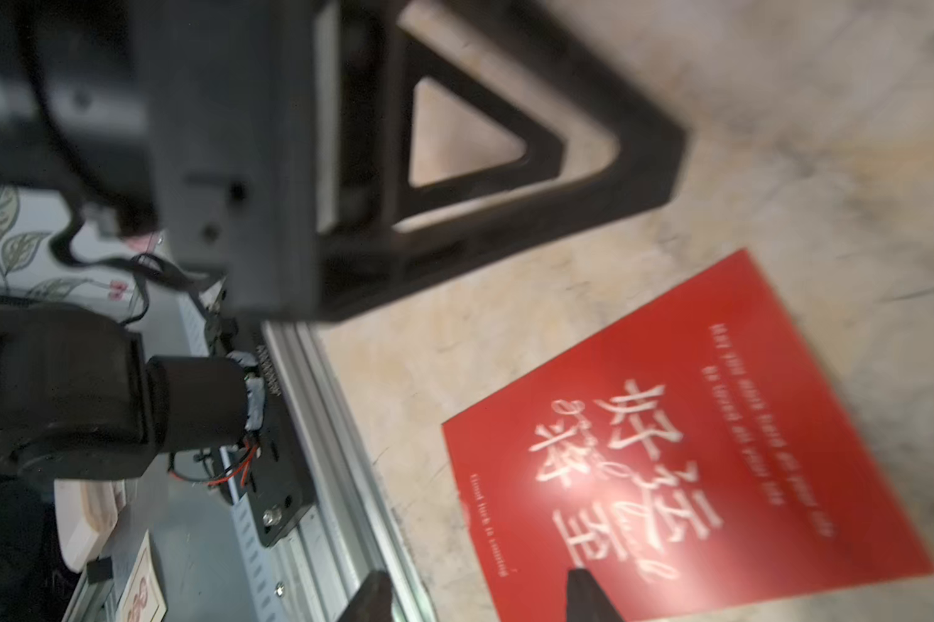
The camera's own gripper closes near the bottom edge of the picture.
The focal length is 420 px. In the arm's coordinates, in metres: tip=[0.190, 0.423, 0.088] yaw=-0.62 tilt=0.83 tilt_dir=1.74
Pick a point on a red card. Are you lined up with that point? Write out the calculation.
Red card: pixel (668, 464)
Where the gripper would land if it went straight down: (604, 524)
Offset right in the image ≈ 0.022 m
Offset up in the image ≈ 0.022 m
Image right, in the arm's axes = (cos(yaw), sin(yaw)) = (cos(-0.62), sin(-0.62)) = (0.814, -0.581)
Image up, in the arm's axes = (-sin(yaw), cos(yaw)) = (0.581, 0.814)
Move = offset right × image right + offset up × image up = 0.022 × (0.814, -0.581) + 0.022 × (0.581, 0.814) = (0.031, 0.005) m
Goal = tip + move = (0.190, 0.423) + (0.031, 0.005) = (0.221, 0.428) m
Length of the move = √(0.031² + 0.005²) = 0.031 m
Lined up (within 0.02 m)? 0.031 ≥ 0.02, so no
